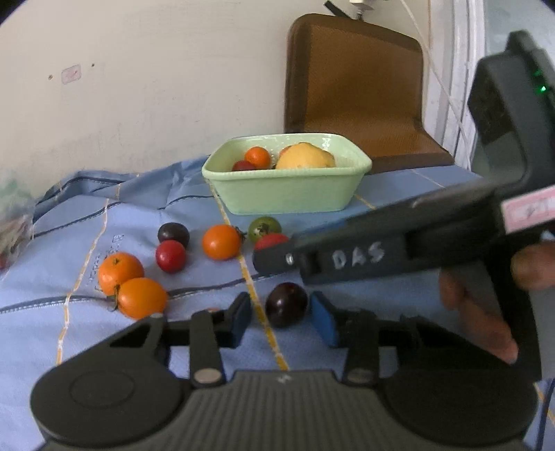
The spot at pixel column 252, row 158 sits 0.339 metres from the camera.
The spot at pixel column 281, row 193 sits 0.243 metres from the camera.
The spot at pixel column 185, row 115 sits 0.349 metres from the camera.
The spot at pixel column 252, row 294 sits 0.174 metres from the camera.
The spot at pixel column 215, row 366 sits 0.064 metres from the camera.
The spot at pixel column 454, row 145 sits 0.519 metres from the camera.
